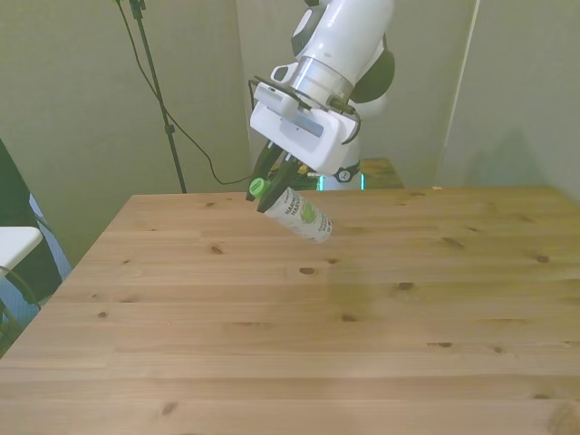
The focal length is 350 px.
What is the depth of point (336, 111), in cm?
47.9
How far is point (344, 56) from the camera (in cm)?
47.1
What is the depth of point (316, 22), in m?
0.507
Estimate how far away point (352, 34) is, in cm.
46.0
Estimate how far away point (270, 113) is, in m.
0.555
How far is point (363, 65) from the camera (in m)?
0.496
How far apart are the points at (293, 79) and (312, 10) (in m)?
0.115
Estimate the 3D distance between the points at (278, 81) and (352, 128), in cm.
15.7
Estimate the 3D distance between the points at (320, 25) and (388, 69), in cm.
14.9
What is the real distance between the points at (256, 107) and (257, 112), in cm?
1.0
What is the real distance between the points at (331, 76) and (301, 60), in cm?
5.5
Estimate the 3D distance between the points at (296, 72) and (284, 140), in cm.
9.3
